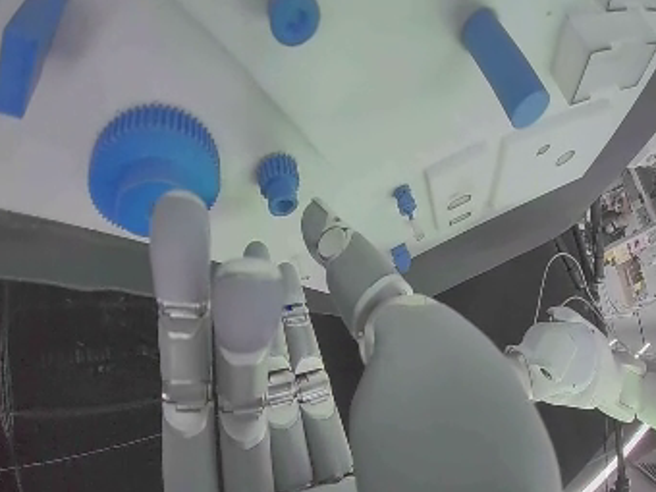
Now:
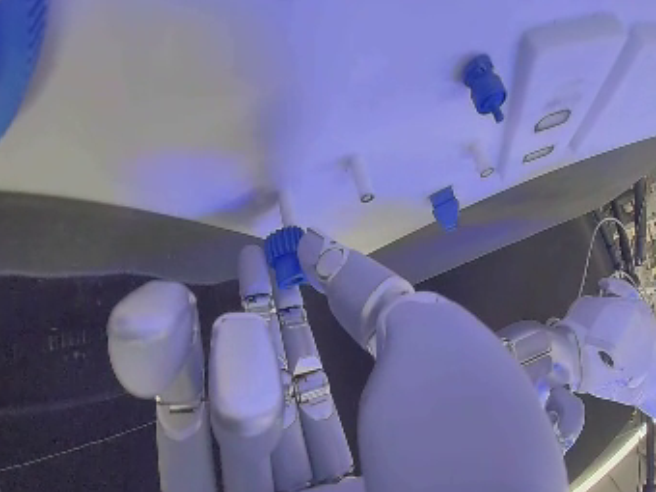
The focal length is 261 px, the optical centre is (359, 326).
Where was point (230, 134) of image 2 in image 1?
[277, 230]
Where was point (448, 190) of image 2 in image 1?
[402, 245]
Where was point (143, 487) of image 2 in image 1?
[154, 490]
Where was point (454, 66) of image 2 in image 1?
[387, 192]
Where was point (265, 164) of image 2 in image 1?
[291, 242]
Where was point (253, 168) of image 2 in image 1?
[284, 244]
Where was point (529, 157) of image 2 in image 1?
[454, 221]
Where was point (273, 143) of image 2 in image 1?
[296, 233]
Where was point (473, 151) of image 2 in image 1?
[411, 224]
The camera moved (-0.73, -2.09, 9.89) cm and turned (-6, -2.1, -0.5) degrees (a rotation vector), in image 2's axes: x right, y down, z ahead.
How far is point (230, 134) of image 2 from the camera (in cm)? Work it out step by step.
Match in image 1: (277, 230)
Lens distortion: too large to triangulate
Depth by eye ≈ 7.6 cm
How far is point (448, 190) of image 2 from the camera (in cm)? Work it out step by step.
Match in image 1: (402, 245)
Lens distortion: too large to triangulate
Depth by eye ≈ 17.4 cm
